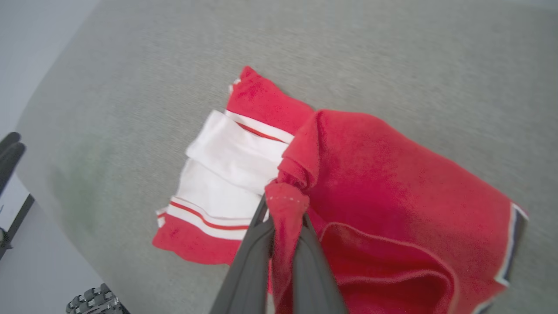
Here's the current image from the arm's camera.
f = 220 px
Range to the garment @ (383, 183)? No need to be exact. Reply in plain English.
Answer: From the lens, the garment @ (383, 183) is about 15 centimetres away.
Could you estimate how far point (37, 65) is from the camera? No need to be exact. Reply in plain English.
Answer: The camera sees point (37, 65) at a depth of 47 centimetres.
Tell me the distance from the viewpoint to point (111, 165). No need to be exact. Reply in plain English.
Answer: The depth of point (111, 165) is 27 centimetres.
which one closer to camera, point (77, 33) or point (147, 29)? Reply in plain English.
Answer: Comparing point (77, 33) with point (147, 29), the nearer to the camera is point (147, 29).
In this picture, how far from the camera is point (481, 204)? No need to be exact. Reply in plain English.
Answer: The camera is separated from point (481, 204) by 14 centimetres.
